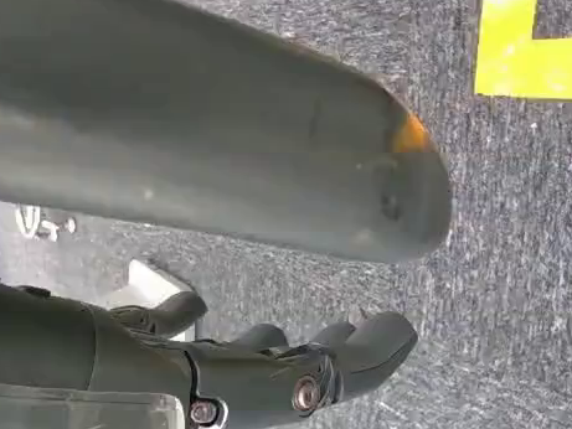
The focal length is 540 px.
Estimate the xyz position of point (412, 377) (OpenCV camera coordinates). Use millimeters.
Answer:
(174, 226, 759)

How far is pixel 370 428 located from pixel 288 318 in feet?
0.72

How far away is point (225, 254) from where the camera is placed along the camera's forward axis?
105.7 centimetres

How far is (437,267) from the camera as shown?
70.7cm

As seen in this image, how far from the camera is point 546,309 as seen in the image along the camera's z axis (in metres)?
0.61

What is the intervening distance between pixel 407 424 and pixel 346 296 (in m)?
0.20

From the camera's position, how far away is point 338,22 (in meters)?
0.78

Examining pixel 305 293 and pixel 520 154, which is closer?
pixel 520 154

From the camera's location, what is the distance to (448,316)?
2.309 feet

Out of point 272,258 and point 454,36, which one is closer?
point 454,36

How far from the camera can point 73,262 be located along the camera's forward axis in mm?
1659

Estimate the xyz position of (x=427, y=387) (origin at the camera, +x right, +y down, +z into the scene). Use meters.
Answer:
(0.190, 0.234, 0.742)

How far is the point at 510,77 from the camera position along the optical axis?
0.60 m

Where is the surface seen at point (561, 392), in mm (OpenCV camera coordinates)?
(300, 195, 606)

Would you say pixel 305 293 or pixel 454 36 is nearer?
pixel 454 36

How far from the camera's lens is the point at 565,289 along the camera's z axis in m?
0.59

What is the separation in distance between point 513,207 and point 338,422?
1.518 feet

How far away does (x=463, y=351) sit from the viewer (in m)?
0.69

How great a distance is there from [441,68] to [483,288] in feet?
0.90

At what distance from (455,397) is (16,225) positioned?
1831mm

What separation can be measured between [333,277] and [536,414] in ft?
1.09
